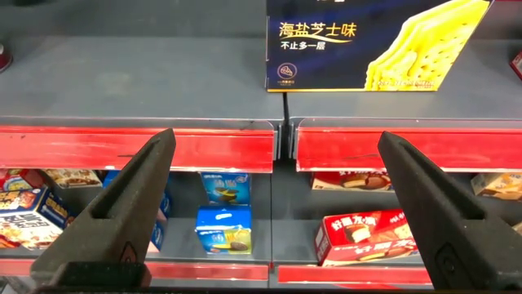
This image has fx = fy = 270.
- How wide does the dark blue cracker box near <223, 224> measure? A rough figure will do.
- about 10 cm
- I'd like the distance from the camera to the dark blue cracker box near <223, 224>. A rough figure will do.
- about 47 cm
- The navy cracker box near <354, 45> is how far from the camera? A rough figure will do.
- about 21 cm
